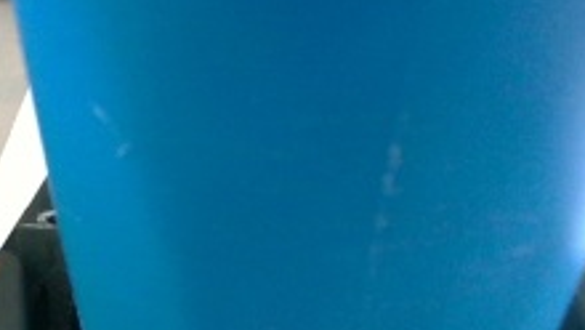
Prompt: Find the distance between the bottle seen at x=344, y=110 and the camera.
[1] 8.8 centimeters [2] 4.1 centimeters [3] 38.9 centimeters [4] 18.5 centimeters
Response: [2]

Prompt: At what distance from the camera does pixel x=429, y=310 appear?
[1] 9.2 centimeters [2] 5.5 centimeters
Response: [2]

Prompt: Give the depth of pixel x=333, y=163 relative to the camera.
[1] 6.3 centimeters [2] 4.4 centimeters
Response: [2]

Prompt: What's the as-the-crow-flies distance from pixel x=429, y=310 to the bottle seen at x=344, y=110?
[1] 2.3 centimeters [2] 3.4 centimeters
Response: [1]

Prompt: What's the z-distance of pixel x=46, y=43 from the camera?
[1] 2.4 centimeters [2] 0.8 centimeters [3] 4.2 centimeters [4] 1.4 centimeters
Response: [3]

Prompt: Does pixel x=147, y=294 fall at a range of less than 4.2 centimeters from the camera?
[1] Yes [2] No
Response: [2]

